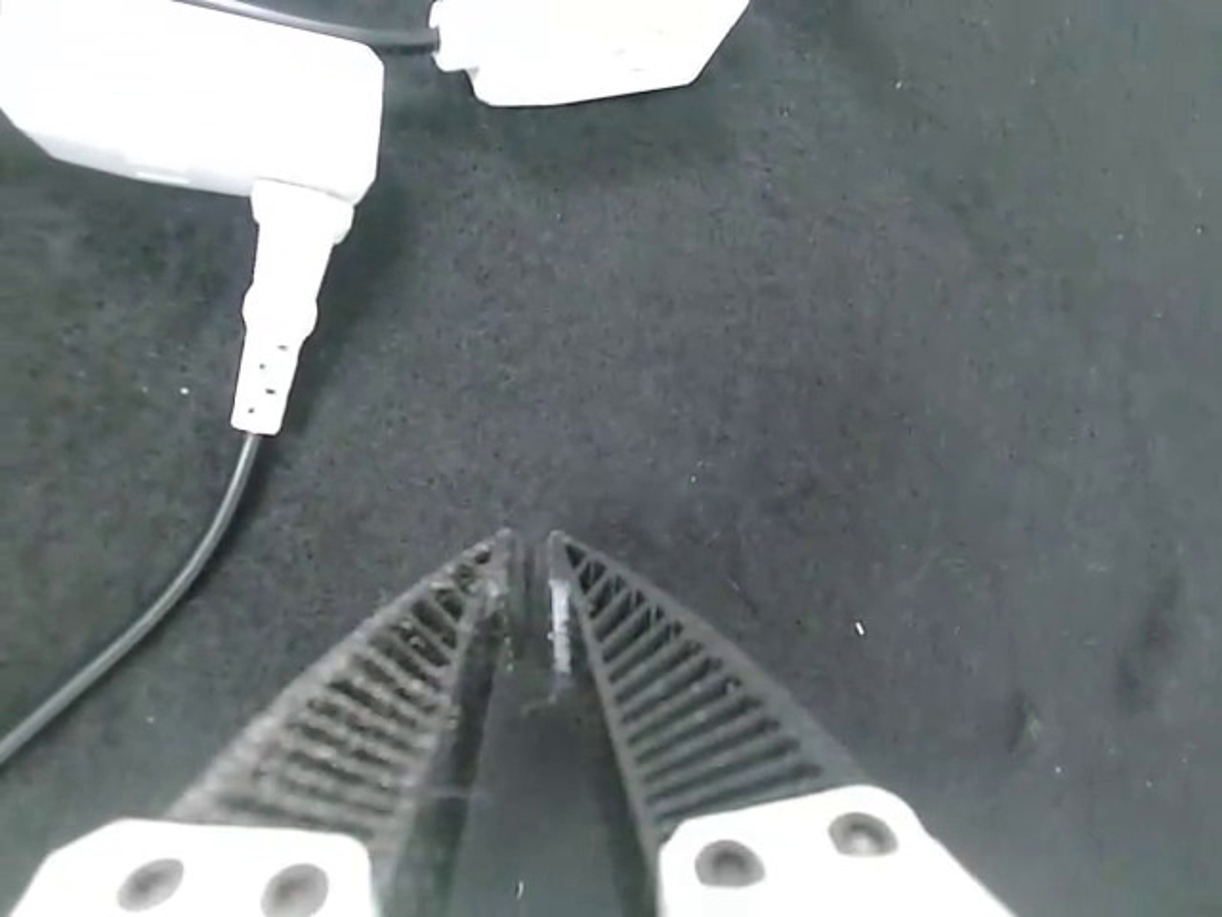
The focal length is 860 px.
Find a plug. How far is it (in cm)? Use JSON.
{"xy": [527, 52], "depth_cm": 14.6}
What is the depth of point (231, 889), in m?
0.072
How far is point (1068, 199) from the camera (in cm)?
21.8
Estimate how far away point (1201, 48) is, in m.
0.246
